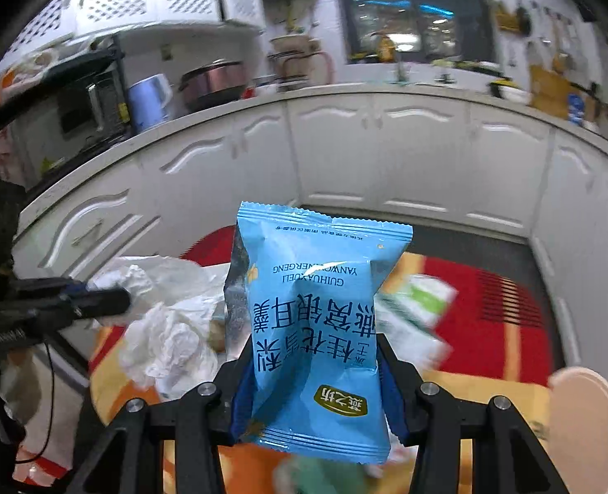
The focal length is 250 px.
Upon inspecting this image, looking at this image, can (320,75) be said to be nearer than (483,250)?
No

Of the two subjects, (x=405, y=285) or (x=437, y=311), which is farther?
(x=405, y=285)

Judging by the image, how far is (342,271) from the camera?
0.288 feet

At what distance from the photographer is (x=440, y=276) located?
299 millimetres

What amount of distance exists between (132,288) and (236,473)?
171 millimetres

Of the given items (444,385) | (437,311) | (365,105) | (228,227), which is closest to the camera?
(444,385)

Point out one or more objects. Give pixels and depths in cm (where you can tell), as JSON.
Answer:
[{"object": "blue snack packet", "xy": [311, 326], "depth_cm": 9.0}, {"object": "pale cup", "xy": [587, 437]}, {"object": "white plastic bag", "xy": [166, 338]}]

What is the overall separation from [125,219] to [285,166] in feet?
3.051

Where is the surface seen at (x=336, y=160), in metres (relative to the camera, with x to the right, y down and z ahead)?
(0.170, -0.473, 1.324)

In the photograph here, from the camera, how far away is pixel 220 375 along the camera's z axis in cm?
7.8

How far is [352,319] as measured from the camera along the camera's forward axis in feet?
0.284

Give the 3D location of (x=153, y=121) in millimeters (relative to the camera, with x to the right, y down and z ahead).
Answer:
(-602, -526, 807)

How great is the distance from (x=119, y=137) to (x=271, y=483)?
34.40 inches

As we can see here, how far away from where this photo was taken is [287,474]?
124 millimetres

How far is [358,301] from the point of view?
0.086 metres

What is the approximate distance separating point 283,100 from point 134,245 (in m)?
1.036

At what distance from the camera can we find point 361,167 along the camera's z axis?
1.284m

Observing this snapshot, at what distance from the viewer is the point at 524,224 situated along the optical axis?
0.991 m
